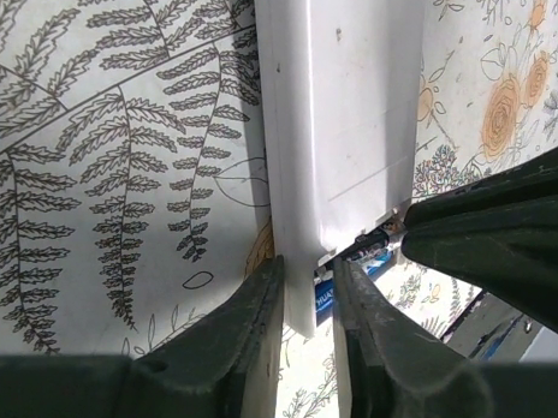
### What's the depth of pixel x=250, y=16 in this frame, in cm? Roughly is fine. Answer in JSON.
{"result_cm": 12}

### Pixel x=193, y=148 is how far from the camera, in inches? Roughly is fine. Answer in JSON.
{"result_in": 5}

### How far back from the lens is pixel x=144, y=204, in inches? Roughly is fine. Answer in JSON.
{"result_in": 5}

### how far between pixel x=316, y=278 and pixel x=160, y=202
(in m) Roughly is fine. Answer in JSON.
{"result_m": 0.05}

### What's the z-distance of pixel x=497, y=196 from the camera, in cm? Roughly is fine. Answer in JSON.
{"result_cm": 15}

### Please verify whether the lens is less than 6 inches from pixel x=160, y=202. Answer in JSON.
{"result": true}

